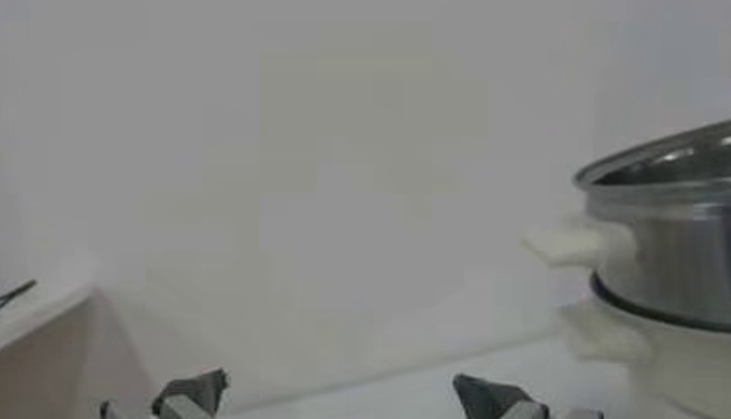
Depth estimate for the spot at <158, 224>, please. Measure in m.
0.708 m

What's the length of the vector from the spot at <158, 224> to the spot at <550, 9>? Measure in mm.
517 mm

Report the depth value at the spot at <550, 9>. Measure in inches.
26.6 in

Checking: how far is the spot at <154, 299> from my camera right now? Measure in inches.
28.2 in

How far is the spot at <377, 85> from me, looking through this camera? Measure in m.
0.687 m

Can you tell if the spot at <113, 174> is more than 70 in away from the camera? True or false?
false

